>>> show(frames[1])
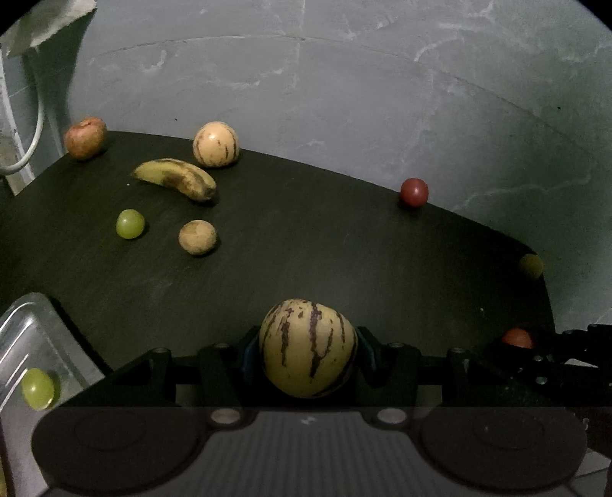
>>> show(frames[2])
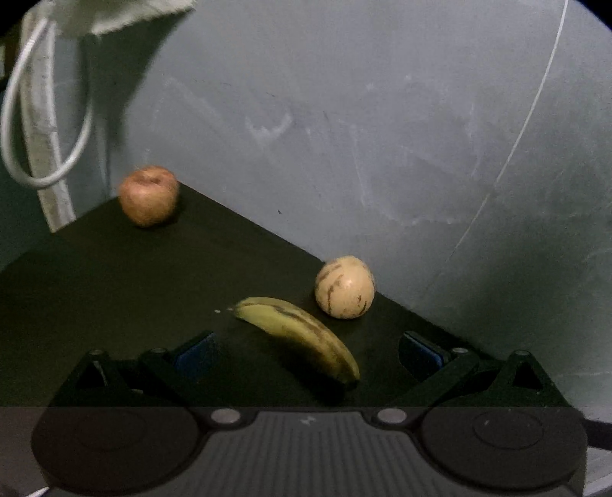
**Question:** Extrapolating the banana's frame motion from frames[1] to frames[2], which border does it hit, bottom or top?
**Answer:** bottom

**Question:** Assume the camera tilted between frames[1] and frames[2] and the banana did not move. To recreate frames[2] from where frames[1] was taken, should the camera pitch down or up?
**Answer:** up

